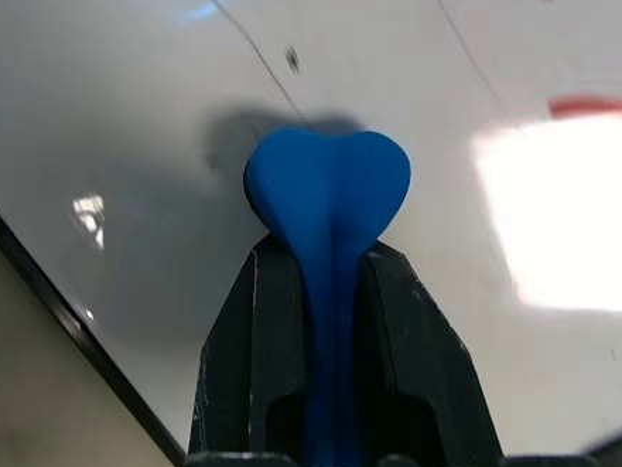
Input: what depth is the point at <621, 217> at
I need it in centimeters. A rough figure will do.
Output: 13
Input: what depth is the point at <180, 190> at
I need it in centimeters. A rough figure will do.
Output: 12
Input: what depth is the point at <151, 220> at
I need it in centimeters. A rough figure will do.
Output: 12
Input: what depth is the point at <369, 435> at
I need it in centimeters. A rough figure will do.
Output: 9
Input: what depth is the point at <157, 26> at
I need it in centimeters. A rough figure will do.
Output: 11
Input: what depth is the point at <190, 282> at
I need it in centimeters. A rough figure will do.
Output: 12
